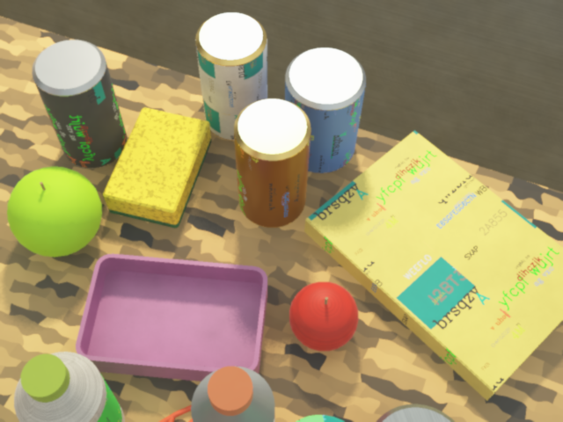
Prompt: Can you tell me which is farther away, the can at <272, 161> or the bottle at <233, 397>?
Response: the can

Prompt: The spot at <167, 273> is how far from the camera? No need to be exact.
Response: 68cm

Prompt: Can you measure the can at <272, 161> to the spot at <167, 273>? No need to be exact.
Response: 16cm

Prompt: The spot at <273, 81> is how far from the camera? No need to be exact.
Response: 134cm

